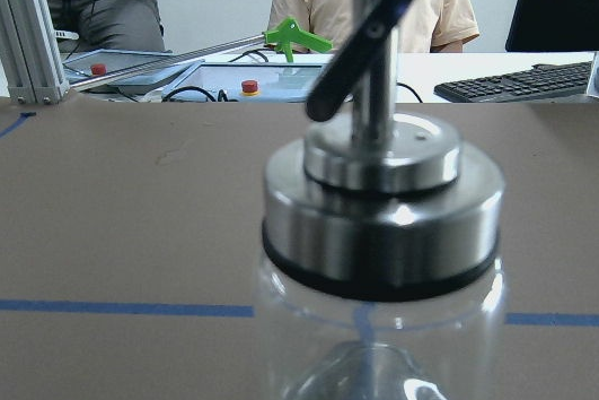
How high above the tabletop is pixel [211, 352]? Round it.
0 cm
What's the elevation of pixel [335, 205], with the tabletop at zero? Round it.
17 cm
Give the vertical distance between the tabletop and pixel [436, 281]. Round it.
15 cm
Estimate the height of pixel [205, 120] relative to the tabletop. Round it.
0 cm
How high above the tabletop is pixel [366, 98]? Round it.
18 cm
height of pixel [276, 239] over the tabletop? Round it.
16 cm
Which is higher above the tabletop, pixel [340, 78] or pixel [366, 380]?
pixel [340, 78]
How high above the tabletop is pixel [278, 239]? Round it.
16 cm
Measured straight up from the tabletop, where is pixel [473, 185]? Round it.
17 cm
